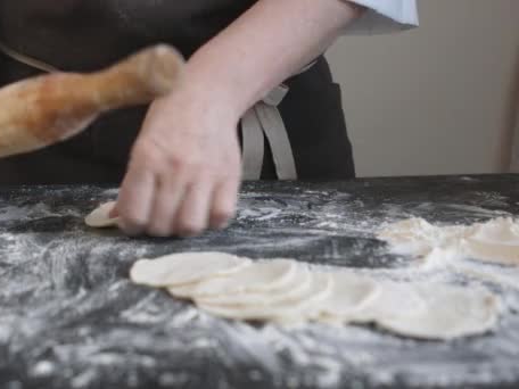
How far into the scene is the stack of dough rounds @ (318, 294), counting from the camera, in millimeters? About 787 mm.
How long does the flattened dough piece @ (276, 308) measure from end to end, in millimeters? 95 mm end to end.
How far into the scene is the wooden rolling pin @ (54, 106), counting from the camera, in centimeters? It's roughly 81.9 cm from the lens.
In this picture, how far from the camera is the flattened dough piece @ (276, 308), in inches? The flattened dough piece @ (276, 308) sits about 30.2 in away.
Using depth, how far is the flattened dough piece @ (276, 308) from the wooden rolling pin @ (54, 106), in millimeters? About 235 mm, straight-line.
